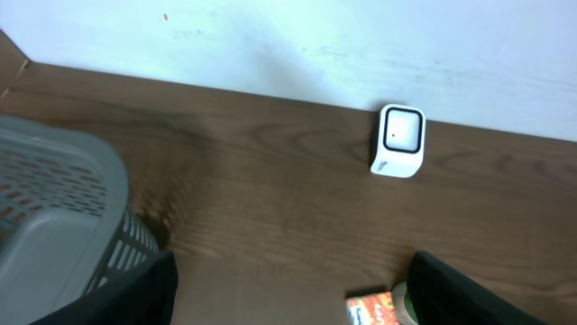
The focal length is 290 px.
the surface at (32,166) depth (from camera): 32 centimeters.
range the surface at (411,31) to the surface at (459,116): 27 centimeters.
the surface at (97,68) distance to camera: 64 centimeters.
camera range to the surface at (54,294): 44 centimeters.
the surface at (297,127) ↔ the surface at (54,294) distance: 50 centimeters.
more distant of the surface at (411,31) / the surface at (453,284): The surface at (411,31).
